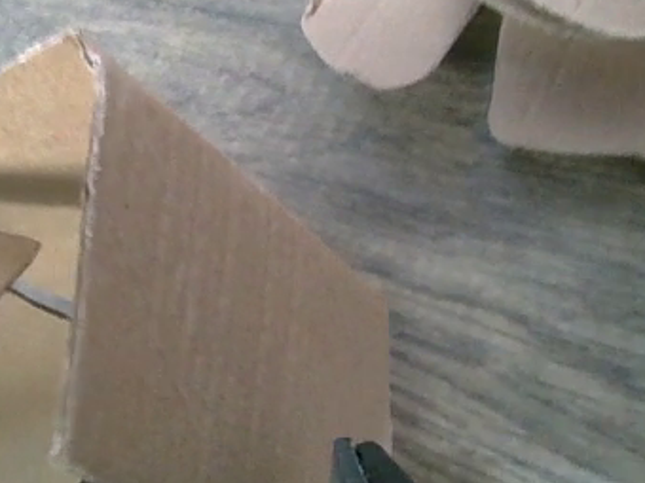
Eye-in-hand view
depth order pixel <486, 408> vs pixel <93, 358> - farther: pixel <486, 408>
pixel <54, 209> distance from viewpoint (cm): 11.7
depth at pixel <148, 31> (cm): 26.3
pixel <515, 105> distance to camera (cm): 18.6
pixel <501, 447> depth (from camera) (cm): 17.7
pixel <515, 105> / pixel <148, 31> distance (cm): 14.1
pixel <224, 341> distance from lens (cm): 10.4
